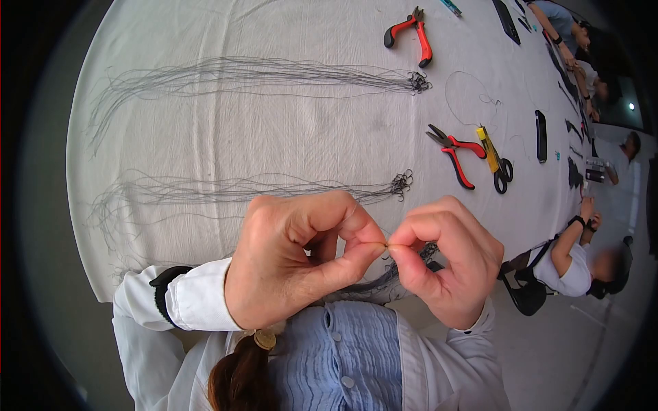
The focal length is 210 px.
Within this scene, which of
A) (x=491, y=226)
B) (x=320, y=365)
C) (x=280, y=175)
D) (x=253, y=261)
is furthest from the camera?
(x=491, y=226)

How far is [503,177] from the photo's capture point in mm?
305

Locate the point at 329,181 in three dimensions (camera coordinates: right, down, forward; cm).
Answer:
(-1.4, -2.8, 22.7)

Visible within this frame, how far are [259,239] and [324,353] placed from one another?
0.444 feet

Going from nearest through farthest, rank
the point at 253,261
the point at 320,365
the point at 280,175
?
the point at 253,261, the point at 320,365, the point at 280,175

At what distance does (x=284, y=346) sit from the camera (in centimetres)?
16.1

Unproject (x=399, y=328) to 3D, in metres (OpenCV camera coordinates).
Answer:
(0.064, 0.136, 0.202)

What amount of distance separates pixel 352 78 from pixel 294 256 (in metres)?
0.20

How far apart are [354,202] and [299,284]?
54 mm

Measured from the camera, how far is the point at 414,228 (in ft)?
0.37

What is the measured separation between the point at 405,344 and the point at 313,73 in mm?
301

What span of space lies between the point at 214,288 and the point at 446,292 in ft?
0.49

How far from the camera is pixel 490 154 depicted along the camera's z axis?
285 mm

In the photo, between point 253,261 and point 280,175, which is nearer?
point 253,261

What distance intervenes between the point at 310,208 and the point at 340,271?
0.04m

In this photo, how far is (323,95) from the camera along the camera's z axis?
203 mm

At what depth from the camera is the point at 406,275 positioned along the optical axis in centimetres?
11.9

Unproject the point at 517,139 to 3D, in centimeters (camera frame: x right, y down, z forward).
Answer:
(36.4, -14.3, 31.0)

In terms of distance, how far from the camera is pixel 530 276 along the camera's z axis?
30.17 inches

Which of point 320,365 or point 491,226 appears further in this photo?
point 491,226

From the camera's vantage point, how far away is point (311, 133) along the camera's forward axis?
20.9 cm

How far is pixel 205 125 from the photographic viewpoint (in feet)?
0.57
